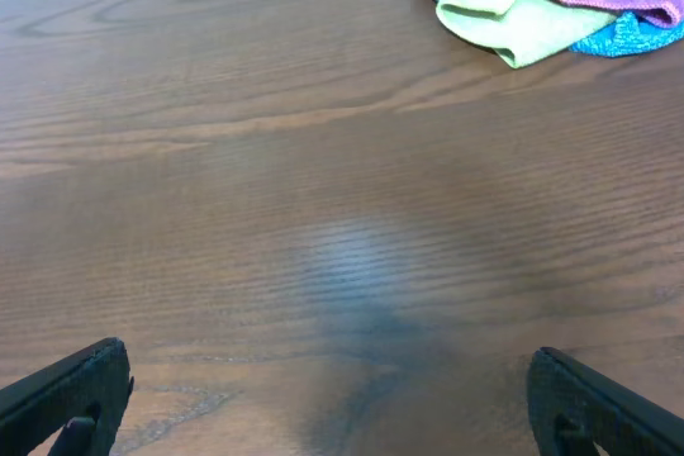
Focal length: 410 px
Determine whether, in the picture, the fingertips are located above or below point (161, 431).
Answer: In the picture, the fingertips are above point (161, 431).
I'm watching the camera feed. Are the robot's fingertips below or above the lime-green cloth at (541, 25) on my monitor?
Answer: The robot's fingertips appear below the lime-green cloth at (541, 25) in the frame.
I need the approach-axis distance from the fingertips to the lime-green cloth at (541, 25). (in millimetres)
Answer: It's 261 mm.
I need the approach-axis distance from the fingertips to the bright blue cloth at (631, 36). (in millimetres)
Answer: It's 243 mm.
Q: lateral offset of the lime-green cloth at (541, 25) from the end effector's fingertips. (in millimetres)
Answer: About 156 mm right, I think.
